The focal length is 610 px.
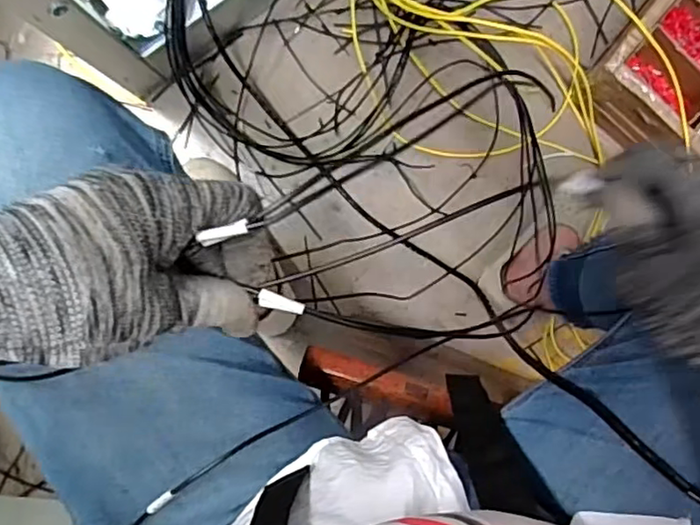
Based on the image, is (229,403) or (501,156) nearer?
(229,403)

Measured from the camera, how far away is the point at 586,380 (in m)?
0.406

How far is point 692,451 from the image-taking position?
34.6 cm

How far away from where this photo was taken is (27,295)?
233 millimetres

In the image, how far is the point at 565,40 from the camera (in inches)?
30.05

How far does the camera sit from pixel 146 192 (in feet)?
0.840

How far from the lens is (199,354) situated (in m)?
0.404

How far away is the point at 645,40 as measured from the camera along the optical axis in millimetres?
649

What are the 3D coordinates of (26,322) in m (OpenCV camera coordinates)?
(-0.107, 0.022, 0.234)

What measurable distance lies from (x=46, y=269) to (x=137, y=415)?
163 mm

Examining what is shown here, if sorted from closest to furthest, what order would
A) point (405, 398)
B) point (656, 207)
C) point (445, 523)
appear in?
point (656, 207)
point (445, 523)
point (405, 398)

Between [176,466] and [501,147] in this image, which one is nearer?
[176,466]

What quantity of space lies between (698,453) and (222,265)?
304 mm

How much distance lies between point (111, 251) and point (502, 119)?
2.095 feet

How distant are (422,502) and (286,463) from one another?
117 mm

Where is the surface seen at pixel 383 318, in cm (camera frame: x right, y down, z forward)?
(4.9, 7.5, 79.2)

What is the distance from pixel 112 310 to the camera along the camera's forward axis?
0.246 metres

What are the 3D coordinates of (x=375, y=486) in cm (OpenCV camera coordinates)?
(1.7, 13.1, 35.0)

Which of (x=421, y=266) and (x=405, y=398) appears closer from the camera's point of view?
(x=405, y=398)

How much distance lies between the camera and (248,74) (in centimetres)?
78.8

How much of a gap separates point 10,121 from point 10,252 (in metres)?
0.141

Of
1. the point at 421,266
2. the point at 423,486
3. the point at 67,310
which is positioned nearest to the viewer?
the point at 67,310

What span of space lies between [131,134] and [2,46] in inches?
20.53
